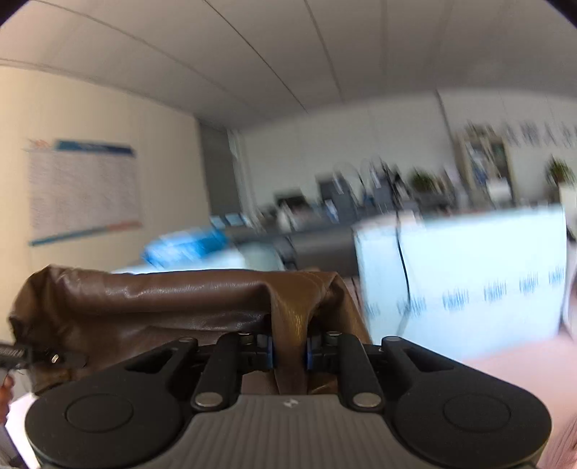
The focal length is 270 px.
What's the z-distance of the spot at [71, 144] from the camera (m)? 1.45 metres
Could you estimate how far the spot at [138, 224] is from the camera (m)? 2.13 metres
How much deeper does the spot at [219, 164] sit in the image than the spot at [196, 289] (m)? 3.33 metres
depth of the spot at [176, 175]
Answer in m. 2.66 metres
